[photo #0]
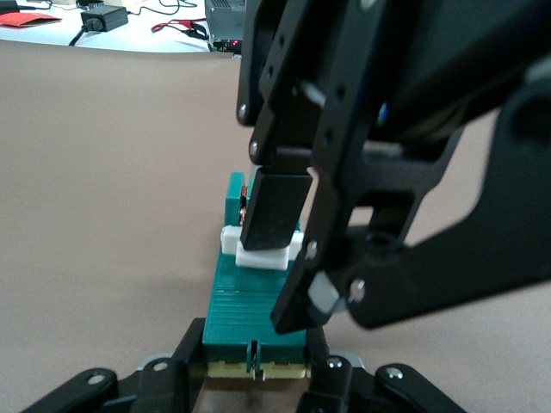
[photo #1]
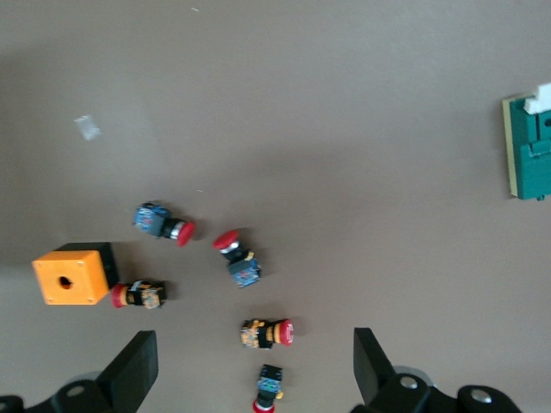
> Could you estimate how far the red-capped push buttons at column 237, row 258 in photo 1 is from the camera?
0.474 m.
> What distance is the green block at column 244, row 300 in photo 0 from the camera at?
0.146 m.
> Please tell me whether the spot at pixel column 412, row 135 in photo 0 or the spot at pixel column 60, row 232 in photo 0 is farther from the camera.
The spot at pixel column 60, row 232 in photo 0.
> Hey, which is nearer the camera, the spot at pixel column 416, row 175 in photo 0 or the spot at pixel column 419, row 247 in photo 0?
The spot at pixel column 419, row 247 in photo 0.
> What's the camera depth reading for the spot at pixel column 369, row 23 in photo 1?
0.378 m.
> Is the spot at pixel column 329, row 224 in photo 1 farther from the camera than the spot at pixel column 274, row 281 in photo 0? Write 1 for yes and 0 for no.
1
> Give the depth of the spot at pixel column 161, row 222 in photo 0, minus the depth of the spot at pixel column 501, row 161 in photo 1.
-0.182 m.
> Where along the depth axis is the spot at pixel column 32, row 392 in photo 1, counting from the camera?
0.641 m.
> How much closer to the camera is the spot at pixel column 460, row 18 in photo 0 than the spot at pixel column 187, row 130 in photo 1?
0.382 m.
